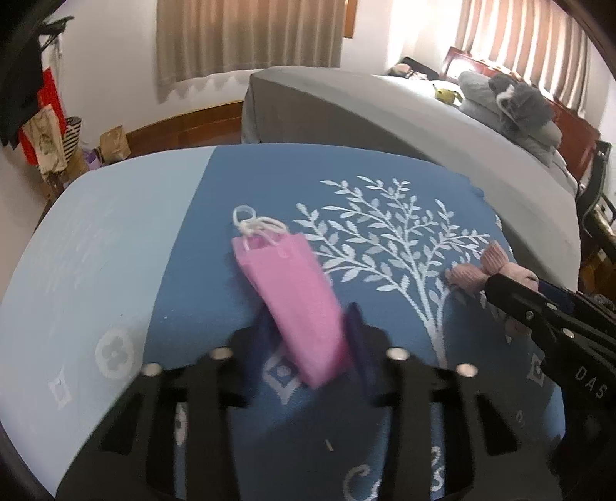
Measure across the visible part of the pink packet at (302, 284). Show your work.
Real size ≈ 3.3 cm
Opposite edges: (266, 304), (323, 273)
Apparent size = sqrt((323 - 266)^2 + (304 - 273)^2) = 65 px
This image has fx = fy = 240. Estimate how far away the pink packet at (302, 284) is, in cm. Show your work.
Distance = focal length * real size / apparent size = 240 * 3.3 / 65 = 12.2 cm
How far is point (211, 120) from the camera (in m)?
1.568
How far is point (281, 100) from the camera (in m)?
0.931
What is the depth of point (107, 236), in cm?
14.9
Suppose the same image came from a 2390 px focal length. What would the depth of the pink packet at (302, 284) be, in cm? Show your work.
Distance = focal length * real size / apparent size = 2390 * 3.3 / 65 = 121.3 cm
